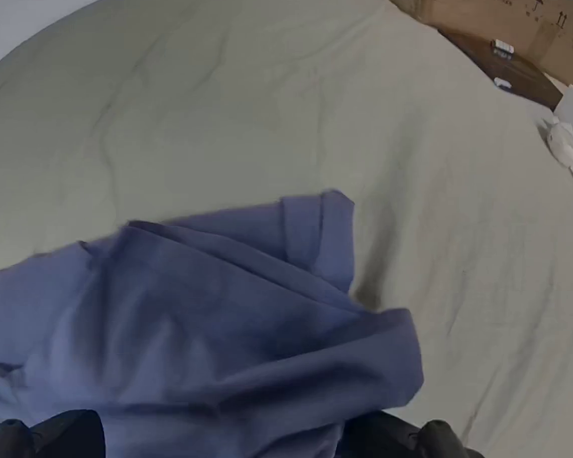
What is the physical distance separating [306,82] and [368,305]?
0.693 feet

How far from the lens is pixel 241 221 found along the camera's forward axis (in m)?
0.190

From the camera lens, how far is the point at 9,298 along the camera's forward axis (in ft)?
0.513

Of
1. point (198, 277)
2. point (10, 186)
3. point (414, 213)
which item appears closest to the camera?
point (198, 277)

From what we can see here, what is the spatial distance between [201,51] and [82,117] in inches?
6.31

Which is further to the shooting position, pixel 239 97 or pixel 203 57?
pixel 203 57

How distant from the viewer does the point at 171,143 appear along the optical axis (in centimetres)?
22.7

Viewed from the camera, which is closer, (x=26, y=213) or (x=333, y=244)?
(x=333, y=244)

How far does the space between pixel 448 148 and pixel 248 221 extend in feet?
0.620

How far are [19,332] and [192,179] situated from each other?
19.3 cm

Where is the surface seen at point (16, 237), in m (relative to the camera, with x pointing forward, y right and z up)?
(0.190, -0.256, 0.008)

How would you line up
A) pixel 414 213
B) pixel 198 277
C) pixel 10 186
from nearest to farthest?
pixel 198 277 → pixel 414 213 → pixel 10 186

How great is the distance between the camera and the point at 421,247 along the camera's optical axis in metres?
0.186

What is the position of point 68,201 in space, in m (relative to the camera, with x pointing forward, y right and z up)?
(0.205, -0.191, 0.035)

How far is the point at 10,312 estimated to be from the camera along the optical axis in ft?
0.499

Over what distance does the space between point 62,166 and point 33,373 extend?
0.670 ft

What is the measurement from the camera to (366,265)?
0.180 metres

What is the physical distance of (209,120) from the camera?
238 mm

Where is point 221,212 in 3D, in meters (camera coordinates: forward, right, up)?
(0.193, -0.044, 0.012)

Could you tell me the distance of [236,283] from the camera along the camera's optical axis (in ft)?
0.544

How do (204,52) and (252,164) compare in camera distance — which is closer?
(252,164)

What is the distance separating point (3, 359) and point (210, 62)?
0.365 m

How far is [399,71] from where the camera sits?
28.2 centimetres
